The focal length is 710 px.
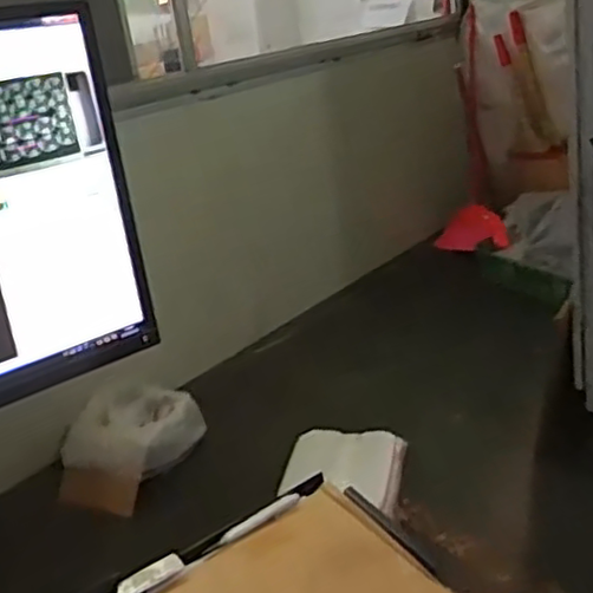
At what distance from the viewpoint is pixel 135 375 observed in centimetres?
292.4

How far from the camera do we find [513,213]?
8.163ft

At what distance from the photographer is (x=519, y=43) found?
256.5 centimetres

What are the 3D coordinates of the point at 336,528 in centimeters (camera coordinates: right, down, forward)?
(4.2, 21.5, 73.6)

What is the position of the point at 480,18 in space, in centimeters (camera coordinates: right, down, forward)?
(74.3, -112.4, 267.9)

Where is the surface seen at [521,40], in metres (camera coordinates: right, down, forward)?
(0.872, -0.987, 2.561)

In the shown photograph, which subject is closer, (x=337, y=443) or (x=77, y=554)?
(x=337, y=443)

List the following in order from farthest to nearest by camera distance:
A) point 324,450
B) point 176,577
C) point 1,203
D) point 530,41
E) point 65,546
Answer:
point 530,41 > point 65,546 > point 324,450 > point 176,577 > point 1,203

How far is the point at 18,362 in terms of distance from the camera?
0.65 metres

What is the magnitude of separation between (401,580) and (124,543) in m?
1.64

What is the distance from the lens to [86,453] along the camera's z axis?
2.13 meters

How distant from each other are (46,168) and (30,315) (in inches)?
5.01

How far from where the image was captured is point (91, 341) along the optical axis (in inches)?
26.94

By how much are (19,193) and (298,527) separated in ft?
1.34

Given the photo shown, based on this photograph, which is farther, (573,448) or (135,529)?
(135,529)

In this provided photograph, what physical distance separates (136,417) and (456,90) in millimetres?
1683

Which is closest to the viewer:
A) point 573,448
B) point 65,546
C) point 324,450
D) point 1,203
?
point 1,203

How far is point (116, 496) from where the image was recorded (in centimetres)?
214.4

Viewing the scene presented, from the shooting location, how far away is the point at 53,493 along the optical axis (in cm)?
213.3

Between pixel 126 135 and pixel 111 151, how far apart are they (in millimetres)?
2164

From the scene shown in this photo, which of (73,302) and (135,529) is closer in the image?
(73,302)

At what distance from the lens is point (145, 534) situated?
7.079ft

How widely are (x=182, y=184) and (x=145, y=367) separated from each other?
2.360 feet
